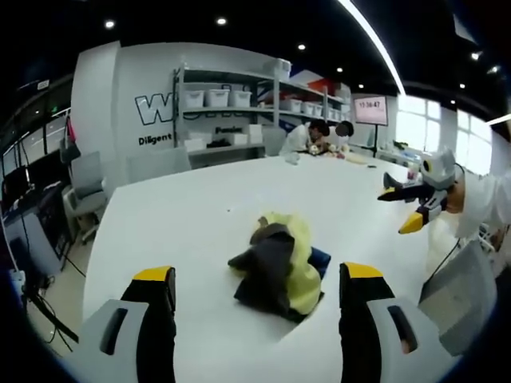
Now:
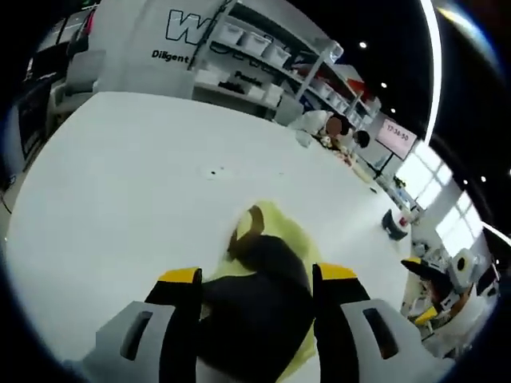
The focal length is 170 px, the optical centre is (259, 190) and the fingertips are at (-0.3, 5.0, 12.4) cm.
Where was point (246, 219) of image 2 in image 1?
[257, 226]
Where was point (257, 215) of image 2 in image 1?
[263, 221]
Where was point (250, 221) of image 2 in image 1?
[259, 225]
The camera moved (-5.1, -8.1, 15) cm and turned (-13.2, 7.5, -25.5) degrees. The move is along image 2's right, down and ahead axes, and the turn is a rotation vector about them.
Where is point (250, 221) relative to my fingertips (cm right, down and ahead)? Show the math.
Same point in image 1: (259, 225)
Lens distortion: small
Without the rotation = (259, 225) rotated by (13.2, -7.5, 25.5) degrees = (231, 178)
Parallax in y = 178 − 221 = -43 px
Pixels from centre = 178 − 190 = -12 px
Depth = (focal length × move down − pixels from centre × move ahead) / parallax = (170 × (-8.1) − (-12) × 15) / (-43) = (-1377 − (-180)) / (-43) = -1197 / (-43) = 27.8 cm
Right of the camera = (x − centre x) × depth / focal length = (250 − 259) × 27.8 / 170 = -1.5 cm
Down from the camera = (y − centre y) × depth / focal length = (221 − 190) × 27.8 / 170 = 5.1 cm
From the fingertips = (right, down, depth) − fingertips = (-1.5, 5.1, 27.8) − (-0.3, 5.0, 12.4) = (-1.2, 0.1, 15.4) cm
Between the fingers? no
